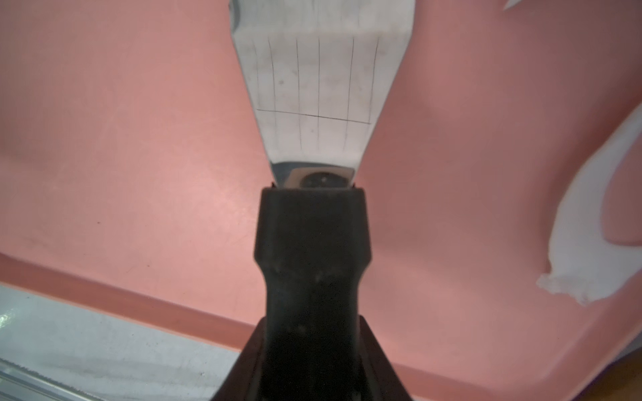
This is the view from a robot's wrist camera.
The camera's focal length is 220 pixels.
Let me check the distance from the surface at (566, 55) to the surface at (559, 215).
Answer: 0.064 m
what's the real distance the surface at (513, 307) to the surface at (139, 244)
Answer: 0.216 m
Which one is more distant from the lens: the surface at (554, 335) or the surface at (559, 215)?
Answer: the surface at (554, 335)
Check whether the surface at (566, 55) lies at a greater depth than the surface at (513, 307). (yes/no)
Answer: no
